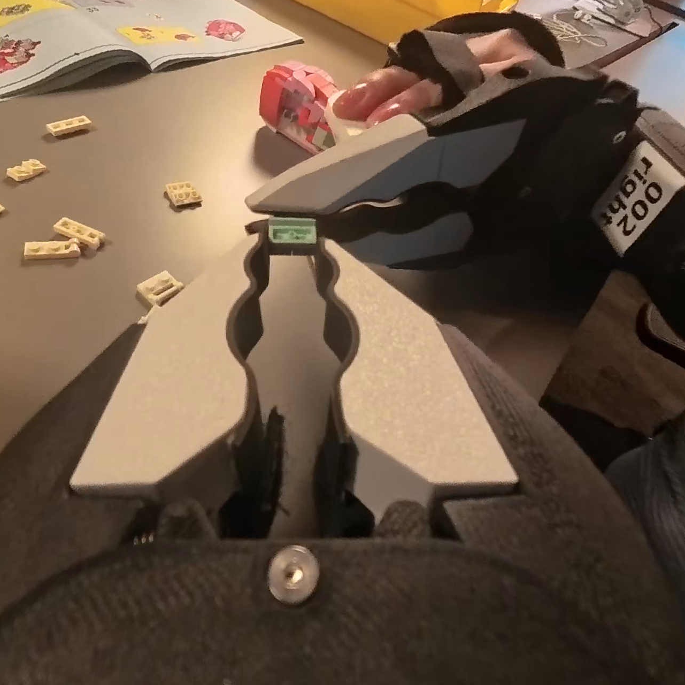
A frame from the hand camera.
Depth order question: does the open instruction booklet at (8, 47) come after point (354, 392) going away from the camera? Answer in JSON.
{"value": true}
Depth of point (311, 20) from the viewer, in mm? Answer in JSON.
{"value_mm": 458}
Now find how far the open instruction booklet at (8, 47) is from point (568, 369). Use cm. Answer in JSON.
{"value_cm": 135.1}
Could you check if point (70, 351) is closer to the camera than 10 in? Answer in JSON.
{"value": true}
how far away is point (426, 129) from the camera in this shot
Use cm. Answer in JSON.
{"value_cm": 13.8}
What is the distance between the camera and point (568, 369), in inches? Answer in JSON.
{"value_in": 50.2}
